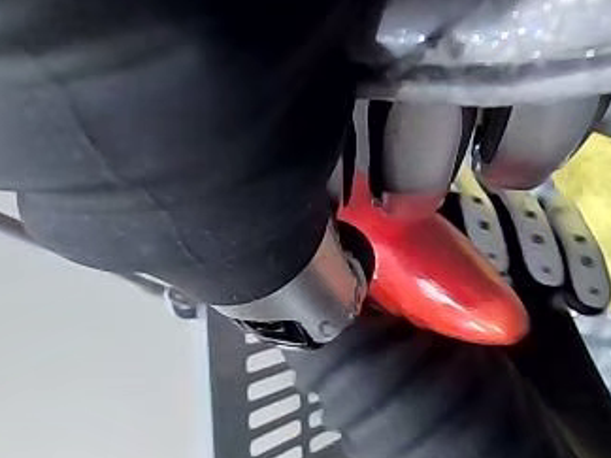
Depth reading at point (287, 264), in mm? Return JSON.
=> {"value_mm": 86}
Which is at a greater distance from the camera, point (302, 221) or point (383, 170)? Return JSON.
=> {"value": "point (383, 170)"}
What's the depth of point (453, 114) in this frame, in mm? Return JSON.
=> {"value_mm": 98}
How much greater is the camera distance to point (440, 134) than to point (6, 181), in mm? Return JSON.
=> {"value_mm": 33}
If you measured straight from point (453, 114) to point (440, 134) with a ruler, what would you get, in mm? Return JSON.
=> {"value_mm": 4}
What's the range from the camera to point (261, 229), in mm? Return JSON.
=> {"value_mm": 75}
